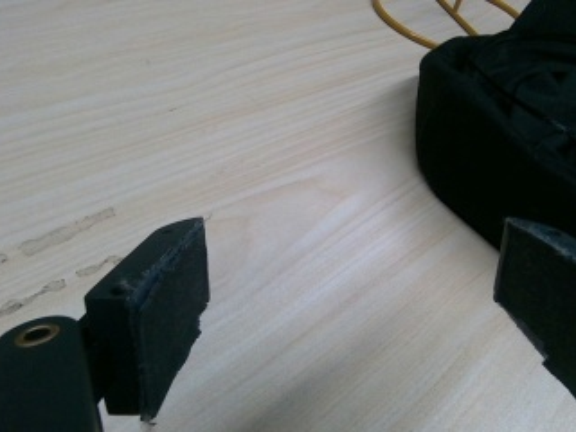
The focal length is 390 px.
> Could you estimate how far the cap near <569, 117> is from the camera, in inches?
About 8.1 in
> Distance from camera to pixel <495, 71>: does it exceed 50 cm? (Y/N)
N
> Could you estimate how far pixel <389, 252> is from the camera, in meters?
About 0.187 m
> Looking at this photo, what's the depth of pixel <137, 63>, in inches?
About 10.3 in
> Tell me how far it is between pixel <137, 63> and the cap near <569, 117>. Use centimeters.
About 26.5 cm
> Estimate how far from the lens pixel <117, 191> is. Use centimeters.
About 19.5 cm
